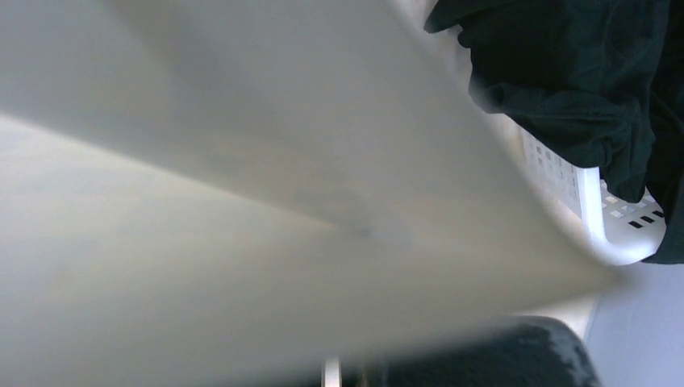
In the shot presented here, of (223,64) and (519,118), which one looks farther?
(223,64)

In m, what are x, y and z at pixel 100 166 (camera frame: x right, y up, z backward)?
(-0.180, 0.022, -0.257)

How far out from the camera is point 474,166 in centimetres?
30.5

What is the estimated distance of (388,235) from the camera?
0.299 m

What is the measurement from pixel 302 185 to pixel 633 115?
0.218 m

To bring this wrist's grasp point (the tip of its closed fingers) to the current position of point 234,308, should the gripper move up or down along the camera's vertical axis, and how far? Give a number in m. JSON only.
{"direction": "down", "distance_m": 0.079}

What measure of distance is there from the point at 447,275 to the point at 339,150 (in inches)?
5.64

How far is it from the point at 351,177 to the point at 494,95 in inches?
4.90

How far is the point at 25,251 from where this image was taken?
0.260 metres

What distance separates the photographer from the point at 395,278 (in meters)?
0.307

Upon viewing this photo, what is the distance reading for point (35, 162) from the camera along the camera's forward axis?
0.247 meters

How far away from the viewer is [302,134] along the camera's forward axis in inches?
10.67

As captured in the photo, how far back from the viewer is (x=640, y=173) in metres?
0.219

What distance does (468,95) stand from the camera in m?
0.293

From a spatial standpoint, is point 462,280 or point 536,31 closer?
point 536,31

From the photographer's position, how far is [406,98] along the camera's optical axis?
0.277 m

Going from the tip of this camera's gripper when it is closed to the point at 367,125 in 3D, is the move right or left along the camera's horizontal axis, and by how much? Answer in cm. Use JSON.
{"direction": "right", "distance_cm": 2.4}

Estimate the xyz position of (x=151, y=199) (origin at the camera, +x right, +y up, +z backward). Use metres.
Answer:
(-0.150, -0.003, -0.271)

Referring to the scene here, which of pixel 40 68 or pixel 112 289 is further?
pixel 112 289

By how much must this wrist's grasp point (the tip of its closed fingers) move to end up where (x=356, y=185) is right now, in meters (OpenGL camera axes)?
(0.016, 0.029, -0.138)

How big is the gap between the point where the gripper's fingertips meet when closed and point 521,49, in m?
0.148

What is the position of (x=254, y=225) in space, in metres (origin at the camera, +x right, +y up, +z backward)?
(-0.073, -0.025, -0.291)

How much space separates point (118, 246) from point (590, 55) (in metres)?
0.340

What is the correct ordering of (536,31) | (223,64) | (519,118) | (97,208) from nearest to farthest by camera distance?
(536,31), (519,118), (223,64), (97,208)

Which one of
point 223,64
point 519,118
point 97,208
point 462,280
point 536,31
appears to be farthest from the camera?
point 462,280

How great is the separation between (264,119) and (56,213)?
172 mm

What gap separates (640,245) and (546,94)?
0.144 meters
